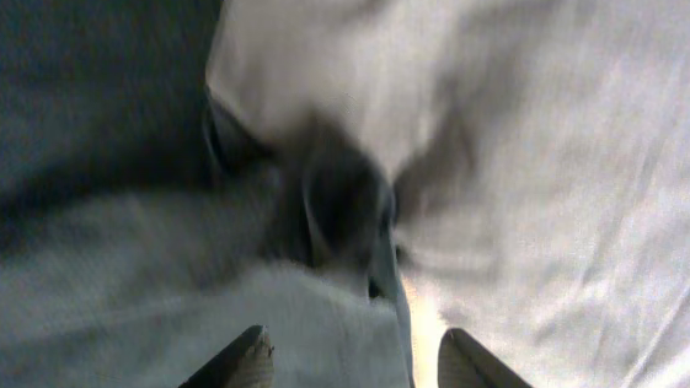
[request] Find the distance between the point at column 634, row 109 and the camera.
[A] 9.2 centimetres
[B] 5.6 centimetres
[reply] [A]
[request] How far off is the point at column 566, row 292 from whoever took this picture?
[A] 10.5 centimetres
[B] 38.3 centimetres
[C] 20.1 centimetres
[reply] [A]
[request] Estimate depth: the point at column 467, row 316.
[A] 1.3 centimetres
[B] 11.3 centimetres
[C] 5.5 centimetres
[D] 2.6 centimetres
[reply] [B]
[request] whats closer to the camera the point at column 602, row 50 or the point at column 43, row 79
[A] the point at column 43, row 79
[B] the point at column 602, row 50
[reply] [B]
